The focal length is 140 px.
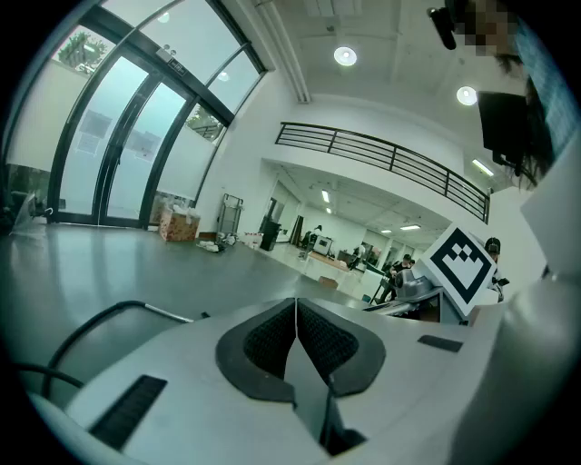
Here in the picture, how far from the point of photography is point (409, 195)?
2295 mm

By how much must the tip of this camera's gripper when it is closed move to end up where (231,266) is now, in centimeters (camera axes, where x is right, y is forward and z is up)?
(-97.1, 192.4, -46.9)

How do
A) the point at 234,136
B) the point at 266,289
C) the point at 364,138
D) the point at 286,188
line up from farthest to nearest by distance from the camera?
the point at 286,188 → the point at 364,138 → the point at 234,136 → the point at 266,289

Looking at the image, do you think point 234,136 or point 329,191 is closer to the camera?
point 234,136

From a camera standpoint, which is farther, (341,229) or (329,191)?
(341,229)

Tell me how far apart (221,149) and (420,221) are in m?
5.565

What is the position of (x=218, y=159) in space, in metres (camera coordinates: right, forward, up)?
(-1.483, 2.341, 1.479)

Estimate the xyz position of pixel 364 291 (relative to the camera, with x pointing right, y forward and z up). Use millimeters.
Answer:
(2666, 4555, -2182)

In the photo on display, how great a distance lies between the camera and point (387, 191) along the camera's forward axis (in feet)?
8.035

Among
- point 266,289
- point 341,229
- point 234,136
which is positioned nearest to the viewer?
point 266,289

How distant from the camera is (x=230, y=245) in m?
2.971

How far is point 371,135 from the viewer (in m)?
2.628

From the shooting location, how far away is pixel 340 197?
474.4cm

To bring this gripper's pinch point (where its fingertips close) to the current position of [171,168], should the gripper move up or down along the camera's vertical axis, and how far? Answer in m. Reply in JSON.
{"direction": "up", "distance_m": 1.162}

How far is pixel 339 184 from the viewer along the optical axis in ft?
12.355

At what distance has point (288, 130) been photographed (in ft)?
10.626

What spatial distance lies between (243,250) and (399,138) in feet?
15.208

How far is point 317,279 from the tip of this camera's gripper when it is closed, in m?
3.423

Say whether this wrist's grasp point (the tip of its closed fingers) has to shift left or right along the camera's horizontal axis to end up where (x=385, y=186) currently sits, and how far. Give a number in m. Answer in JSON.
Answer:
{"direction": "right", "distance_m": 1.910}

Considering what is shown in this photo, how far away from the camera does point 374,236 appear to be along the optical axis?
23.222 ft

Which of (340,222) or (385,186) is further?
(340,222)

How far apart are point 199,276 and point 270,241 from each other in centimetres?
337.2

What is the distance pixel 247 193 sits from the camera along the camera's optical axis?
136.50 inches

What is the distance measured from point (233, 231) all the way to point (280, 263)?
4.693ft

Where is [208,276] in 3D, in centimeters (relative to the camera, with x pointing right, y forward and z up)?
(-104.3, 149.8, -53.2)

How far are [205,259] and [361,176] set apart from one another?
3.285m

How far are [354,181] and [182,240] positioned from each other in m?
3.543
